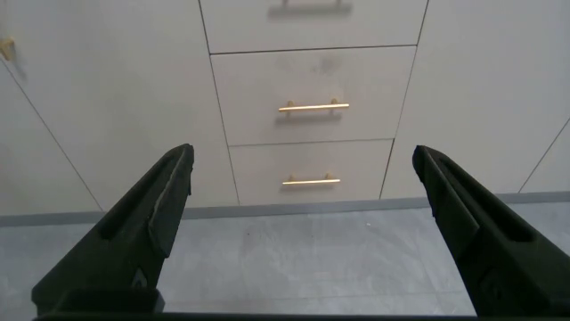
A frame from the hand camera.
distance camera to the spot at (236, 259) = 846 mm
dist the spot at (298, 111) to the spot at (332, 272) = 459 mm
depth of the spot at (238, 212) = 951 mm
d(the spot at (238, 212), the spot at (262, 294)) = 275 mm
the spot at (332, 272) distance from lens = 809 mm
